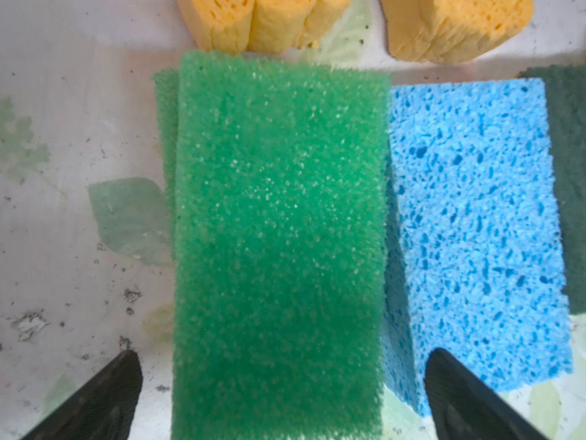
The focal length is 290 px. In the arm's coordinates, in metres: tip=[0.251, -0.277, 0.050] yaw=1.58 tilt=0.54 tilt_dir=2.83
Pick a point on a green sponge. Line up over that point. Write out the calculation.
Green sponge: pixel (282, 142)
Spot straight below the gripper: (282, 371)
Gap right in the picture: about 0.000 m
Gap up in the picture: about 0.068 m
Picture right, in the arm's axes = (cos(yaw), sin(yaw)) = (cos(1.58), sin(1.58)) = (-0.009, 1.000)
Picture up, in the arm's axes = (-sin(yaw), cos(yaw)) = (-1.000, -0.009)
Move = gap right * picture right + gap up * picture up = 0.000 * (-0.009, 1.000) + 0.068 * (-1.000, -0.009) = (-0.068, -0.001) m
New position = tip + move = (0.251, -0.277) + (-0.068, -0.001) = (0.183, -0.278) m
Distance to move = sqrt((-0.068)^2 + (-0.001)^2) = 0.068 m
Lined up to begin with (within 0.02 m)? 0.068 >= 0.02, so no
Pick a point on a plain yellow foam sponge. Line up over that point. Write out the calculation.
Plain yellow foam sponge: pixel (457, 0)
Spot straight below the gripper: (282, 371)
Gap right in the picture: about 0.072 m
Gap up in the picture: about 0.126 m
Picture right, in the arm's axes = (cos(yaw), sin(yaw)) = (cos(1.58), sin(1.58)) = (-0.009, 1.000)
Picture up, in the arm's axes = (-sin(yaw), cos(yaw)) = (-1.000, -0.009)
Move = gap right * picture right + gap up * picture up = 0.072 * (-0.009, 1.000) + 0.126 * (-1.000, -0.009) = (-0.127, 0.071) m
New position = tip + move = (0.251, -0.277) + (-0.127, 0.071) = (0.124, -0.206) m
Distance to move = sqrt((-0.127)^2 + 0.071^2) = 0.145 m
Lined up to begin with (within 0.02 m)? 0.145 >= 0.02, so no
